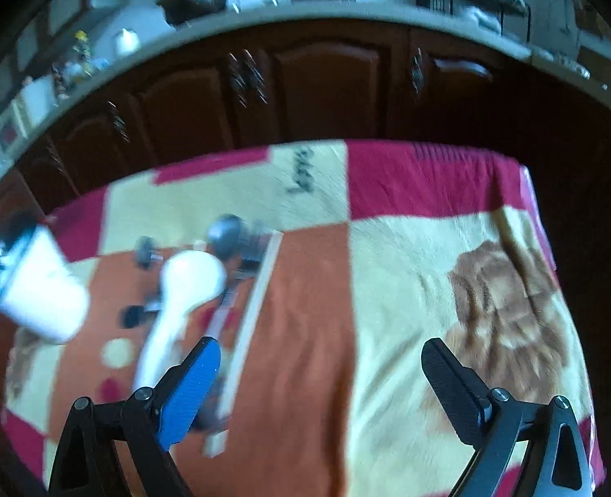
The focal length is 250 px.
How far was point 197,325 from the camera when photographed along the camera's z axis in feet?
0.655

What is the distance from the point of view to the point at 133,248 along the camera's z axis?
27.2cm

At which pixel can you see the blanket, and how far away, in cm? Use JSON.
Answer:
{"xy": [457, 287], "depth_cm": 19.8}

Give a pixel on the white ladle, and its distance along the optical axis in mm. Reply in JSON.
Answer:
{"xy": [186, 291], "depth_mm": 208}

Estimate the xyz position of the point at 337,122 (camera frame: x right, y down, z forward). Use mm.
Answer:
(82, -341, 617)

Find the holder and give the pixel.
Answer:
(39, 291)

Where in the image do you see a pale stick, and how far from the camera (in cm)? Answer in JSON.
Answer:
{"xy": [252, 316], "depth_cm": 20.1}

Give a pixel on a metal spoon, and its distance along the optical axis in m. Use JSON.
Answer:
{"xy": [227, 233], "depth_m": 0.259}

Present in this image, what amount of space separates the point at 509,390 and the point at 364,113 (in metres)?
0.662

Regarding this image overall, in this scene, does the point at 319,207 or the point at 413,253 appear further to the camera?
the point at 319,207

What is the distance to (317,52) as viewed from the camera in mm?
473

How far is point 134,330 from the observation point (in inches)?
7.84

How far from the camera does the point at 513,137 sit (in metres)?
0.554

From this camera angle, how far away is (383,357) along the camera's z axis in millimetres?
166

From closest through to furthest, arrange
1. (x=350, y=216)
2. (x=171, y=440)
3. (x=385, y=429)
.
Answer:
(x=171, y=440)
(x=385, y=429)
(x=350, y=216)

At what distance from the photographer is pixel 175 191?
280 millimetres

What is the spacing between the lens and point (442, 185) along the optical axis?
252 mm

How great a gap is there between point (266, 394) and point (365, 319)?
3.75 inches

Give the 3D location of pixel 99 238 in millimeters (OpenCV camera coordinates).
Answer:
(-304, -23, 282)

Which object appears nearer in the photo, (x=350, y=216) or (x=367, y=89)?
(x=350, y=216)

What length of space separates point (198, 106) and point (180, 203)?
46.1cm

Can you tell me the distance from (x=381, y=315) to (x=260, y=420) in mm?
123
